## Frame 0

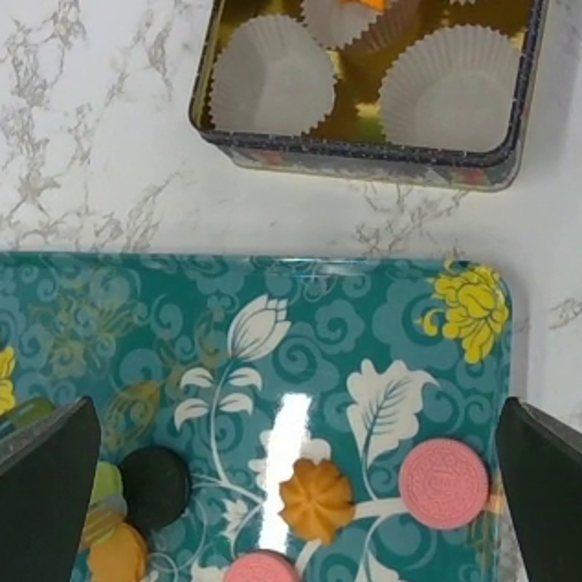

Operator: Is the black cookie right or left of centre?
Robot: Left.
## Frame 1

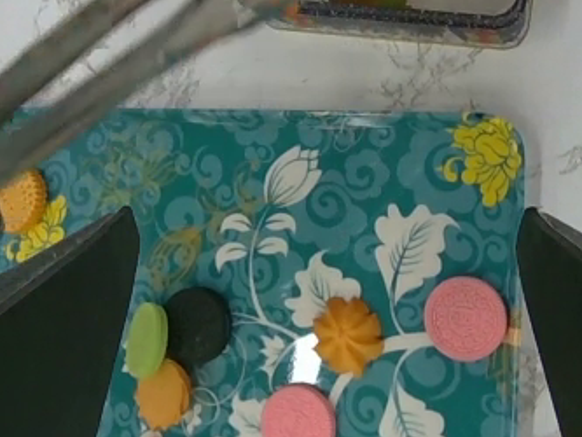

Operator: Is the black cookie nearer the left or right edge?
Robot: Left.
